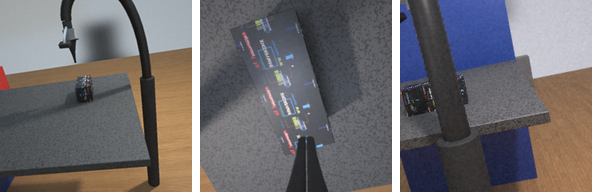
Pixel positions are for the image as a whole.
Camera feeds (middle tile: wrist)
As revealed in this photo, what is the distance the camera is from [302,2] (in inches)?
10.45

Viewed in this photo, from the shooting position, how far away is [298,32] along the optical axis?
0.651 feet

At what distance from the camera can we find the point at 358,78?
0.301 m

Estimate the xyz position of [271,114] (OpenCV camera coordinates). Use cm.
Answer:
(-3.6, 2.7, 23.9)

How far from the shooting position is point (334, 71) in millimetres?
300

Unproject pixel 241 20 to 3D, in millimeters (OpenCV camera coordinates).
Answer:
(-92, -129, 283)

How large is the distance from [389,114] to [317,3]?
0.261 meters

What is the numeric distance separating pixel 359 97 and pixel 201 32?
316 mm

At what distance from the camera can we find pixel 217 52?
0.304 m

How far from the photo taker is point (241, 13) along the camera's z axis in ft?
0.916

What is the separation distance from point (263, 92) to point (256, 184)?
0.296m

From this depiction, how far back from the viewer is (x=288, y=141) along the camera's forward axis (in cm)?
25.3

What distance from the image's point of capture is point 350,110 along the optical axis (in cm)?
32.4

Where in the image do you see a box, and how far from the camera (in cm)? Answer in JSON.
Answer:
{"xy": [284, 78], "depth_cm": 22.0}

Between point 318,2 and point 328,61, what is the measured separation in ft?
0.331
